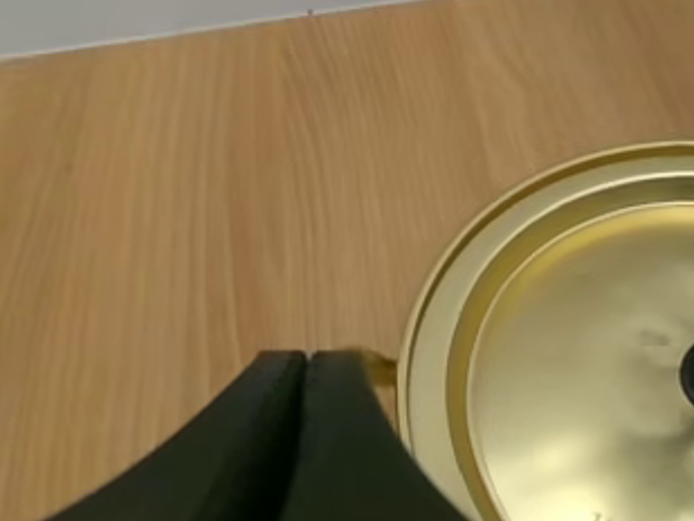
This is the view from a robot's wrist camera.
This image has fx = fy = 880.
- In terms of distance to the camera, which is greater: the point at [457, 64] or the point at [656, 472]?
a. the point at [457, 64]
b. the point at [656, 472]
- a
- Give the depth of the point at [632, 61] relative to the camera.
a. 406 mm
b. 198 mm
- a
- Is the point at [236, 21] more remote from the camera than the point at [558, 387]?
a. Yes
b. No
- a
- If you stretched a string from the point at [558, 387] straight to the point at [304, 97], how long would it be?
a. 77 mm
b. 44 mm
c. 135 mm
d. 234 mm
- d
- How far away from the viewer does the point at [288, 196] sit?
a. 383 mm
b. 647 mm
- a
